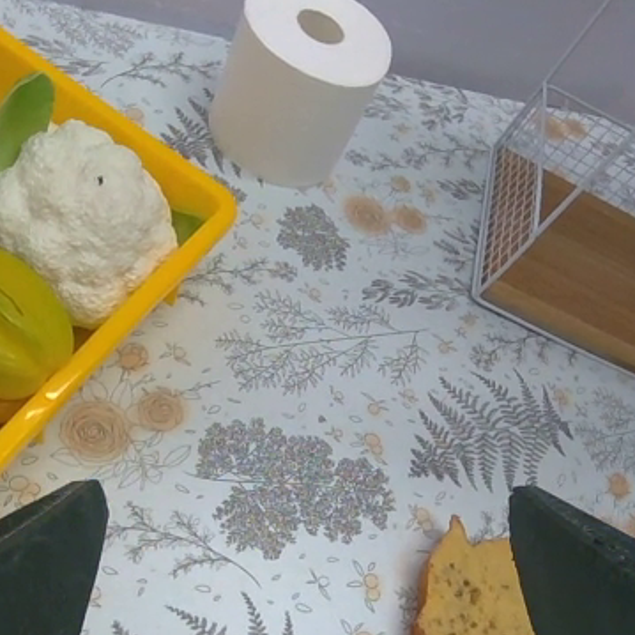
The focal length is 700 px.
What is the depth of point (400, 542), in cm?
44.3
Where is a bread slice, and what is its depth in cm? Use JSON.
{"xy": [473, 621], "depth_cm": 41.0}
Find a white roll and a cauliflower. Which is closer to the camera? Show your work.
White roll: pixel (312, 52), depth ≈ 46.1 cm
Cauliflower: pixel (75, 207), depth ≈ 35.8 cm
Comparison: 35.8 < 46.1
Closer: cauliflower
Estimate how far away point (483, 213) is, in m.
0.61
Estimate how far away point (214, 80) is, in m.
0.56
